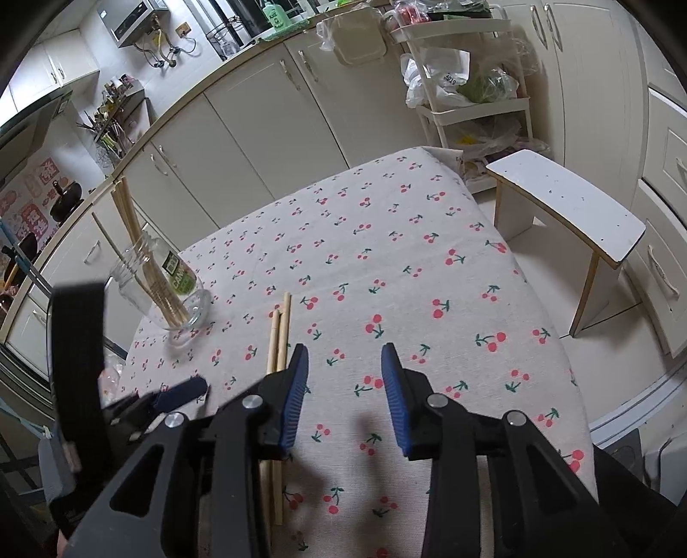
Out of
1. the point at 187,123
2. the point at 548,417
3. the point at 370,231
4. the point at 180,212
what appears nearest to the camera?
the point at 548,417

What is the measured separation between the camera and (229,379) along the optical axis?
20.6 cm

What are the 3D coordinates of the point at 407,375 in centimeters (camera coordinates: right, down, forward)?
(2.3, 3.3, 9.4)

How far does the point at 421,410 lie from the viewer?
0.247ft

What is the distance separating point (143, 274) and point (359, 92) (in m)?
0.912

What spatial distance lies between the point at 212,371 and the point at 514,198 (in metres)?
0.705

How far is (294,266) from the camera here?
10.41 inches

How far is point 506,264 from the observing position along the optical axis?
0.527ft

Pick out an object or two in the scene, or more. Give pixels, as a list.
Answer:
- white wire shelf cart [468, 99]
- white stool [567, 206]

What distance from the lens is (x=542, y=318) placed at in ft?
0.419

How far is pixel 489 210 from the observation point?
750 mm

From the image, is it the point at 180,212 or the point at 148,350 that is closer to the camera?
the point at 148,350

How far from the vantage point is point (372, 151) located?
3.156 ft

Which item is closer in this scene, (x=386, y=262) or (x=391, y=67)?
(x=386, y=262)

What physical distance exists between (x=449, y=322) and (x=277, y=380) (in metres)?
0.113

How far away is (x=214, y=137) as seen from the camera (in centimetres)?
88.0

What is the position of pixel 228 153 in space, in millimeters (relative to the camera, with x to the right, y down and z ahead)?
(-502, -579, 947)

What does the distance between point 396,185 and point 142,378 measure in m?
0.404
